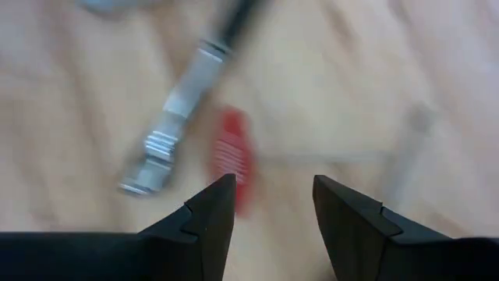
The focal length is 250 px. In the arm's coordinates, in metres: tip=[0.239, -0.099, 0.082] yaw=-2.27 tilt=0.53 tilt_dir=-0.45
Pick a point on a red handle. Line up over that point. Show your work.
Red handle: pixel (232, 156)
Where the gripper would land: (281, 186)
Gap right in the picture ~ -0.037 m
Gap up in the picture ~ 0.022 m
Picture right, in the arm's axes = (cos(yaw), sin(yaw)) = (cos(-2.27), sin(-2.27)) = (-0.644, -0.765)
Picture up, in the arm's axes = (-sin(yaw), cos(yaw)) = (0.765, -0.644)
Move = gap right * picture right + gap up * picture up = -0.037 * (-0.644, -0.765) + 0.022 * (0.765, -0.644) = (0.041, 0.014) m
New position = tip + move = (0.239, -0.099) + (0.041, 0.014) = (0.280, -0.085) m
Distance to move = sqrt(0.041**2 + 0.014**2) = 0.043 m
Lined up before the move (within 0.02 m)? 0.043 >= 0.02, so no
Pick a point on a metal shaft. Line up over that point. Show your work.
Metal shaft: pixel (175, 133)
Where the gripper would land: (281, 186)
Gap right in the picture ~ -0.075 m
Gap up in the picture ~ 0.038 m
Picture right, in the arm's axes = (cos(yaw), sin(yaw)) = (cos(-2.27), sin(-2.27)) = (-0.644, -0.765)
Picture up, in the arm's axes = (-sin(yaw), cos(yaw)) = (0.765, -0.644)
Move = gap right * picture right + gap up * picture up = -0.075 * (-0.644, -0.765) + 0.038 * (0.765, -0.644) = (0.077, 0.033) m
New position = tip + move = (0.239, -0.099) + (0.077, 0.033) = (0.316, -0.066) m
Distance to move = sqrt(0.077**2 + 0.033**2) = 0.084 m
Lined up before the move (within 0.02 m)? 0.084 >= 0.02, so no
